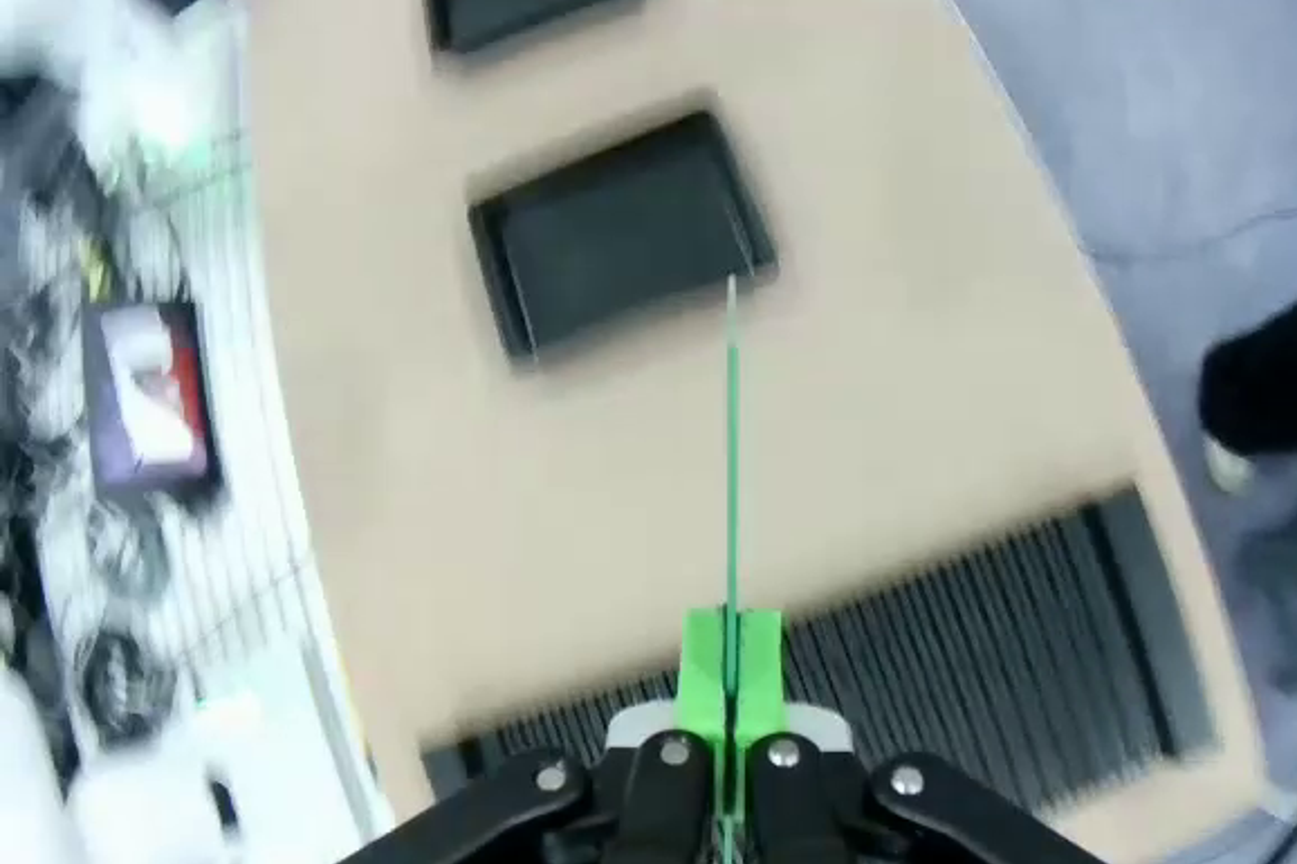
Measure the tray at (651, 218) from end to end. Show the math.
True span: about 18.8 cm
Endpoints: (485, 279), (743, 188)
Apparent span = sqrt((743 - 485)^2 + (279 - 188)^2) = 274 px
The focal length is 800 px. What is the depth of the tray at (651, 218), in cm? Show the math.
Distance from the camera = focal length * true span / apparent span = 800 * 18.8 / 274 = 54.9 cm
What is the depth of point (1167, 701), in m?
0.413
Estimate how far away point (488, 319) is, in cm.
55.6
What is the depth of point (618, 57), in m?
0.574
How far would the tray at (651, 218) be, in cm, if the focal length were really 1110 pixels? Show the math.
Distance from the camera = focal length * true span / apparent span = 1110 * 18.8 / 274 = 76.2 cm
